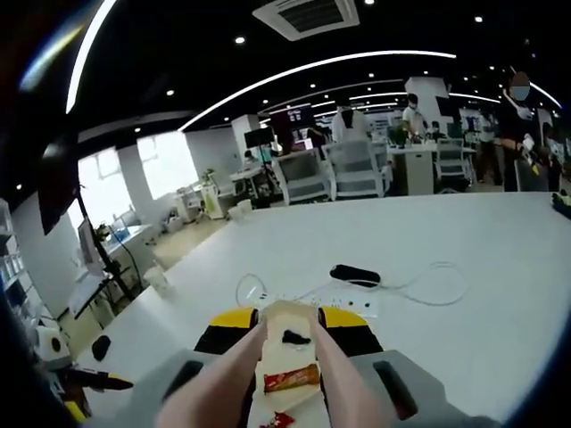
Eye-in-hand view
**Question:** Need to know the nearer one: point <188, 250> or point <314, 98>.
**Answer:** Looks like point <188, 250>.

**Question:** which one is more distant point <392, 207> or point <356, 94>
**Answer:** Point <356, 94> lies farther out.

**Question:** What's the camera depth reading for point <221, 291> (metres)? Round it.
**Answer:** Estimated at 0.5 meters.

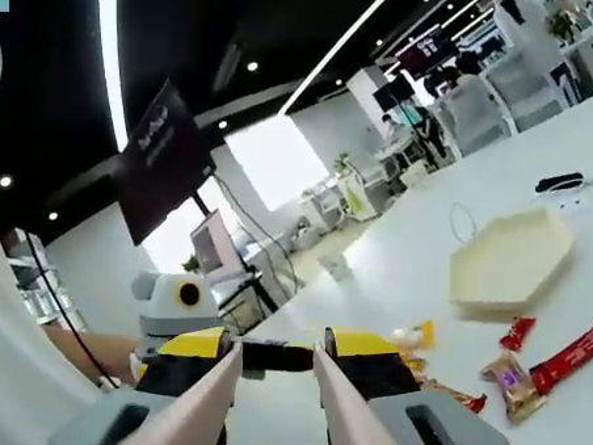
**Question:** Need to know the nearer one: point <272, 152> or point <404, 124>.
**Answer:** Looks like point <404, 124>.

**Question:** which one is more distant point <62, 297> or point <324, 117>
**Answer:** Point <324, 117> lies farther out.

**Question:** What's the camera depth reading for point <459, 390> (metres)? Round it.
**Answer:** Estimated at 0.2 meters.

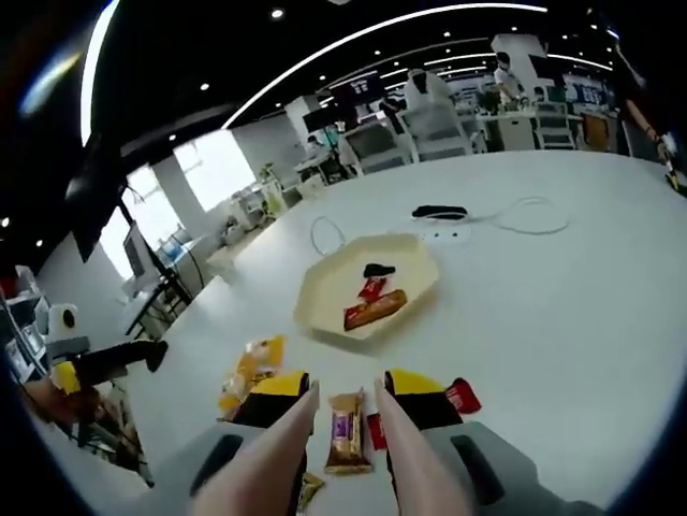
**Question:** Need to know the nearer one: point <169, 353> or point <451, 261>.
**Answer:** Looks like point <451, 261>.

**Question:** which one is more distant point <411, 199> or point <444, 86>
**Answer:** Point <444, 86> lies farther out.

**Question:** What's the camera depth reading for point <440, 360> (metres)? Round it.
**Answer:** Estimated at 0.2 meters.

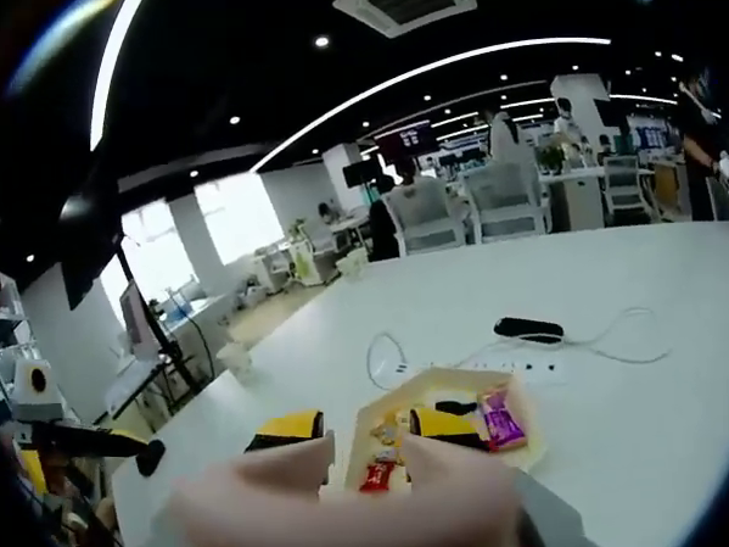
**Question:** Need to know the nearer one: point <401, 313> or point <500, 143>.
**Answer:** Looks like point <401, 313>.

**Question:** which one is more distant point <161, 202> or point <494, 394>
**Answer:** Point <161, 202> lies farther out.

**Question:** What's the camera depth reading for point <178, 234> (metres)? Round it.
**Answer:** Estimated at 3.7 meters.

